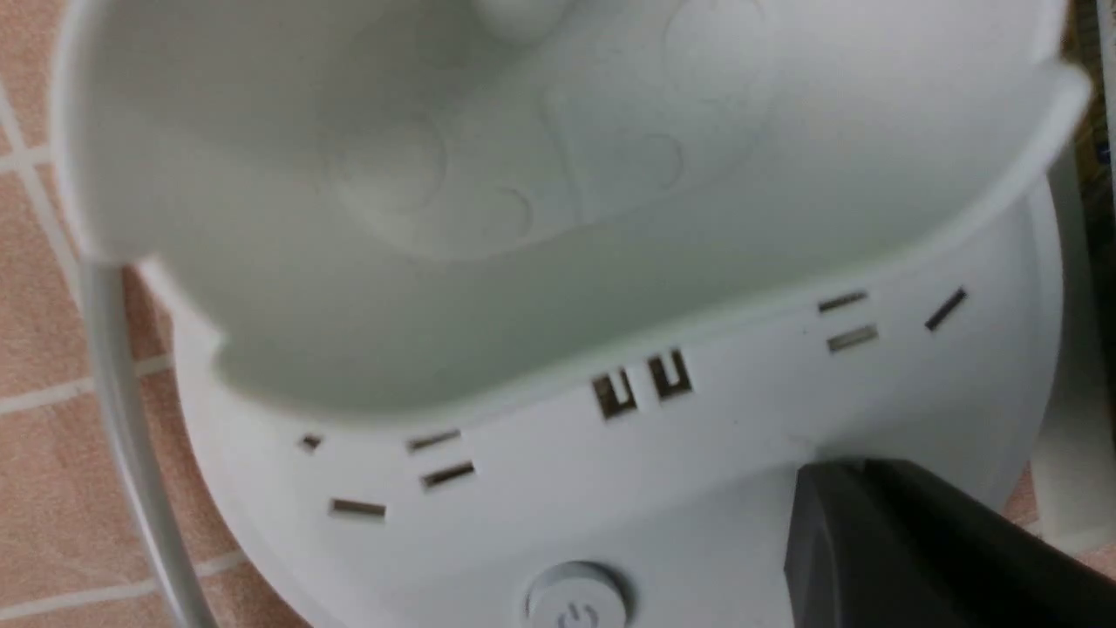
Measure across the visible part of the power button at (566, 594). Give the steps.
Actual span: about 1.5 cm
Endpoints: (526, 594), (623, 594)
Span in the image = 623 - 526 = 97 px
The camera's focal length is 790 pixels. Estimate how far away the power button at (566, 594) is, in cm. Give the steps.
Distance = focal length * actual span / span in the image = 790 * 1.5 / 97 = 12.2 cm
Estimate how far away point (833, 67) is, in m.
0.093
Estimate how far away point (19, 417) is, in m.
0.142
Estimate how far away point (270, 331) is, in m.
0.065
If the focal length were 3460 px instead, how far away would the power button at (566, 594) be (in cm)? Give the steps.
Distance = focal length * actual span / span in the image = 3460 * 1.5 / 97 = 53.5 cm
